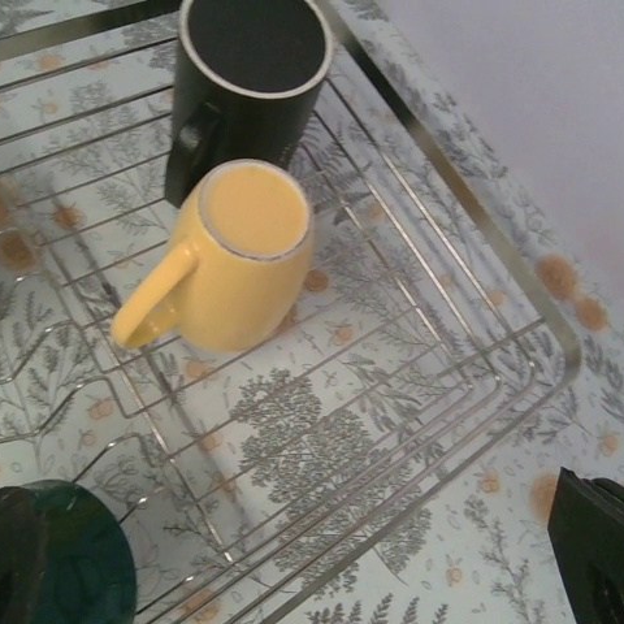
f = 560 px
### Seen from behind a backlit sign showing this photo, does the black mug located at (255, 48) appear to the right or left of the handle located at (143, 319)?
left

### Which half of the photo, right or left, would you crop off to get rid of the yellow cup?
left

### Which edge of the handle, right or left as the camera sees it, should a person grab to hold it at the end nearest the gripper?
right

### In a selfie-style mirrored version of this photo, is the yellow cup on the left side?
no

